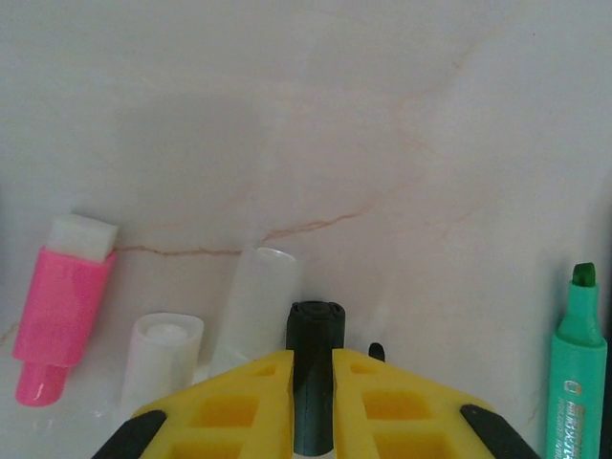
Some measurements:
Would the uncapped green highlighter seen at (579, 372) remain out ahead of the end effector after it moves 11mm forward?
yes
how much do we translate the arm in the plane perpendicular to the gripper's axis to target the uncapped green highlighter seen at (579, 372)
89mm to the right, then 25mm down
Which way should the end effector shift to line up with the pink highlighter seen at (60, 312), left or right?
left
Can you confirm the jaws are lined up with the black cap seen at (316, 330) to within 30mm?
yes
